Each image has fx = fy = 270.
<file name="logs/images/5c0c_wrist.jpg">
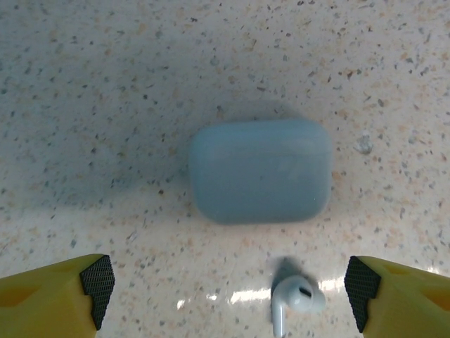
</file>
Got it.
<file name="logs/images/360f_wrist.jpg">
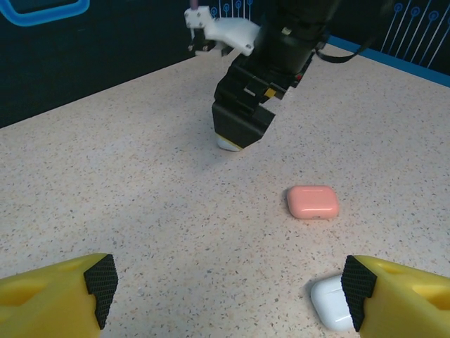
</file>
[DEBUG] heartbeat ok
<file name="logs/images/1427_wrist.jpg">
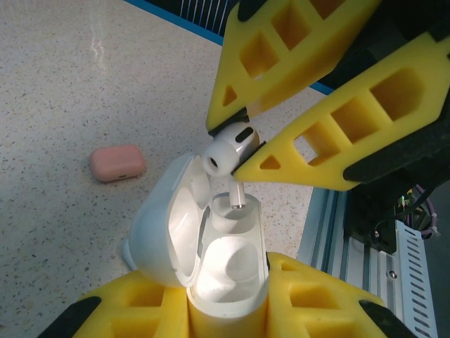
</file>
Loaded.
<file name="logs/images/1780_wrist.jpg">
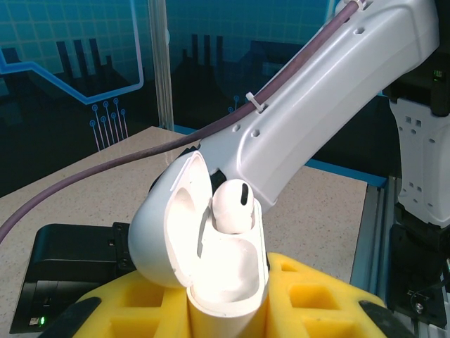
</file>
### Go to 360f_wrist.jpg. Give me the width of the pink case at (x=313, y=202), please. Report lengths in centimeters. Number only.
4.2

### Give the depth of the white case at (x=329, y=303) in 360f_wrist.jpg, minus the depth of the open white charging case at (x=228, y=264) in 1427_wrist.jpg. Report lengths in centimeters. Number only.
17.0

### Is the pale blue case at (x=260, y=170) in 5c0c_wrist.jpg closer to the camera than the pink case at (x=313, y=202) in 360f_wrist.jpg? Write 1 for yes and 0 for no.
1

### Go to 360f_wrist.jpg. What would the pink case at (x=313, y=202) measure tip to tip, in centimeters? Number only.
6.1

